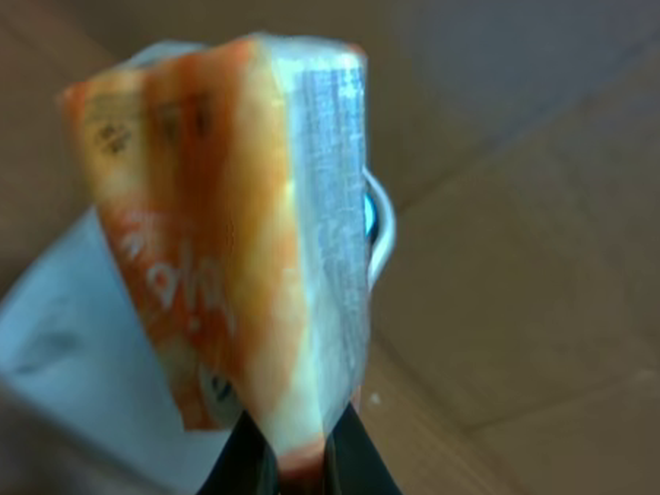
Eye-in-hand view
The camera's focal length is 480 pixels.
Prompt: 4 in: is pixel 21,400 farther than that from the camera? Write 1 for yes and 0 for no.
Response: 1

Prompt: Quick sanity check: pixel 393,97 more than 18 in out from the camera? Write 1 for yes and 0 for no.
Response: 0

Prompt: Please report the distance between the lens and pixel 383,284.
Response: ~10.9 in

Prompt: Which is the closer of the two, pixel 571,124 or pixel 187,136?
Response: Pixel 187,136

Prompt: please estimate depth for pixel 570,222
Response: ~8.7 in

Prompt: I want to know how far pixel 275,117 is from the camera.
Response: ~2.3 in

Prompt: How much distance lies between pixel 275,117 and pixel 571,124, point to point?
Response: ~7.2 in

